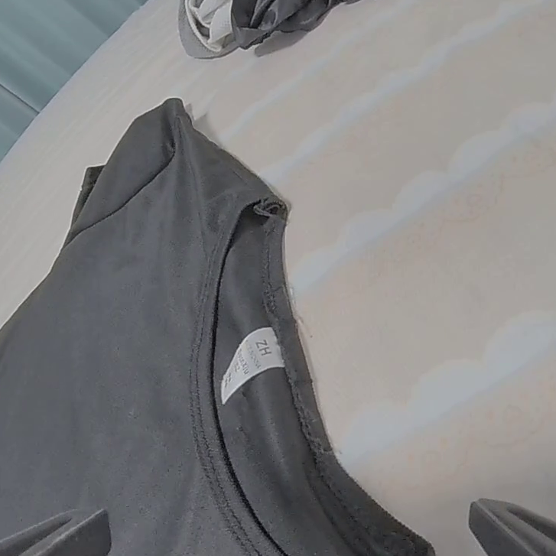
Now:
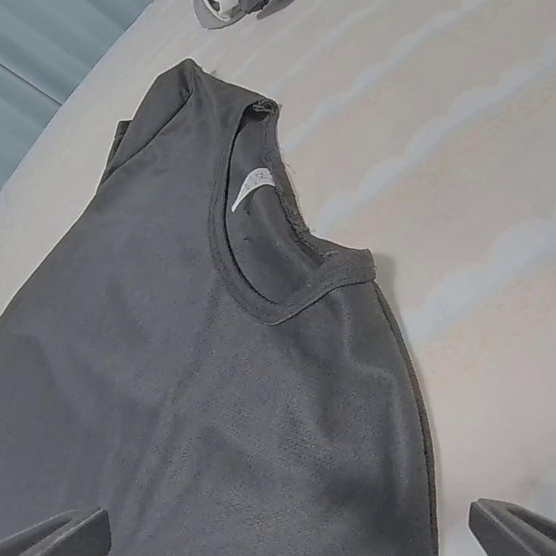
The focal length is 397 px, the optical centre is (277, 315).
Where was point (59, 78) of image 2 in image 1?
[38, 84]
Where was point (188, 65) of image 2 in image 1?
[173, 108]
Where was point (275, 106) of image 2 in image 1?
[283, 208]
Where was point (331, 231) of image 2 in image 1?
[369, 462]
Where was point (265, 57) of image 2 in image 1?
[267, 117]
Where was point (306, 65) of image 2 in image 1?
[325, 145]
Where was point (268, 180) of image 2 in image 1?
[277, 351]
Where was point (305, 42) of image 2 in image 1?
[323, 105]
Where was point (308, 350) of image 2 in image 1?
out of view
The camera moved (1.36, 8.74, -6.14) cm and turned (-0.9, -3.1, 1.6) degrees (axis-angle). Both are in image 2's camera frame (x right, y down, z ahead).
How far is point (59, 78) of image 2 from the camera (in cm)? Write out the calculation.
Same point in image 1: (38, 84)
Lens distortion: too large to triangulate
Estimated depth ~ 137.4 cm
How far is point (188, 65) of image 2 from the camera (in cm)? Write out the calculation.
Same point in image 1: (173, 108)
Lens distortion: too large to triangulate
Estimated depth ~ 34.1 cm
